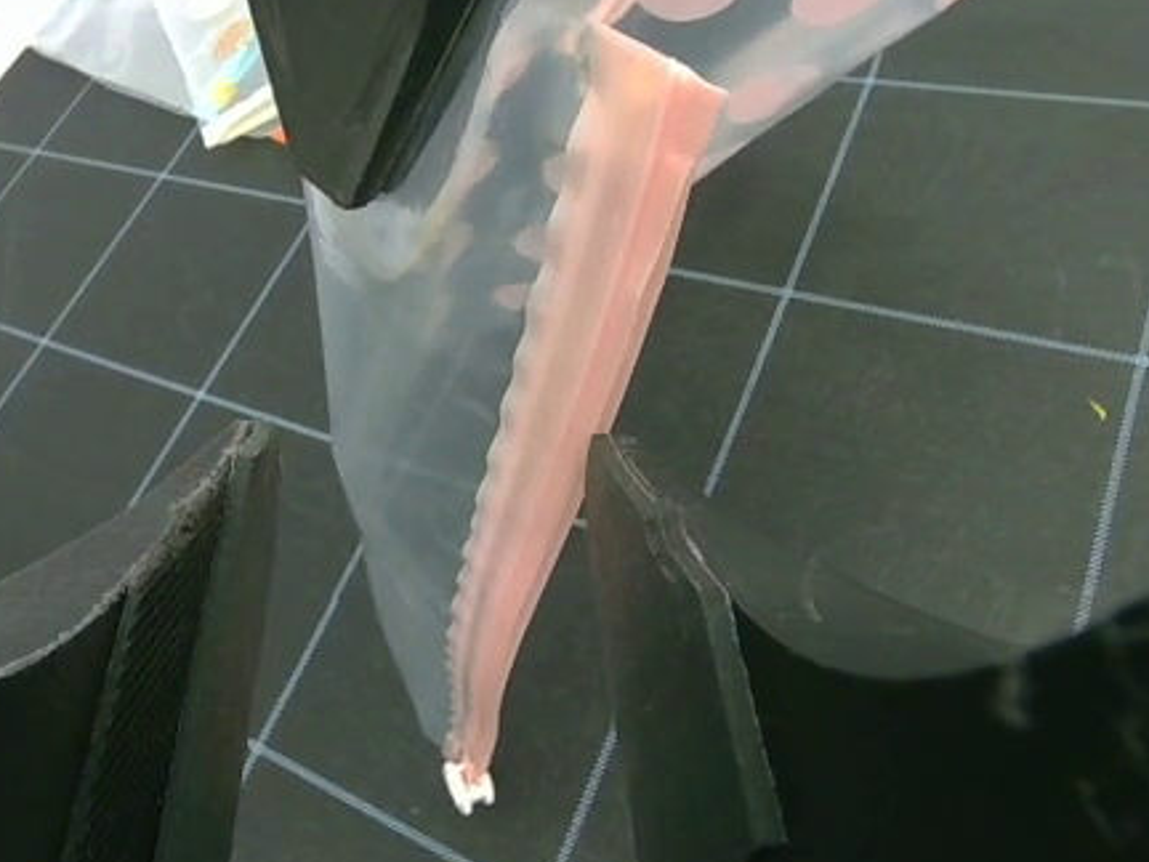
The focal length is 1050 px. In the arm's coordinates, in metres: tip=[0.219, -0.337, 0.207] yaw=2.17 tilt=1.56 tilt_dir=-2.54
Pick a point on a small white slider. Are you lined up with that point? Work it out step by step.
Small white slider: pixel (466, 786)
Spot straight below the gripper: (492, 540)
Error right in the image ≈ -0.063 m
Error up in the image ≈ 0.008 m, after correcting for the viewing angle (in raw pixels, the point is below the landing spot)
Image right, in the arm's axes = (cos(yaw), sin(yaw)) = (cos(2.17), sin(2.17)) = (-0.564, 0.826)
Image up, in the arm's axes = (-sin(yaw), cos(yaw)) = (-0.826, -0.564)
Move = error right * image right + error up * image up = -0.063 * (-0.564, 0.826) + 0.008 * (-0.826, -0.564) = (0.029, -0.057) m
Goal = tip + move = (0.219, -0.337) + (0.029, -0.057) = (0.248, -0.394) m
Length of the move = sqrt(0.029^2 + (-0.057)^2) = 0.064 m
Lined up (within 0.02 m)? 0.064 >= 0.02, so no
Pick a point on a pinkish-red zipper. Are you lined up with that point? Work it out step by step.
Pinkish-red zipper: pixel (586, 315)
Spot straight below the gripper: (492, 540)
Error right in the image ≈ 0.027 m
Error up in the image ≈ 0.011 m
Image right, in the arm's axes = (cos(yaw), sin(yaw)) = (cos(2.17), sin(2.17)) = (-0.564, 0.826)
Image up, in the arm's axes = (-sin(yaw), cos(yaw)) = (-0.826, -0.564)
Move = error right * image right + error up * image up = 0.027 * (-0.564, 0.826) + 0.011 * (-0.826, -0.564) = (-0.024, 0.016) m
Goal = tip + move = (0.219, -0.337) + (-0.024, 0.016) = (0.195, -0.321) m
Length of the move = sqrt((-0.024)^2 + 0.016^2) = 0.029 m
Lined up (within 0.02 m)? 0.029 >= 0.02, so no
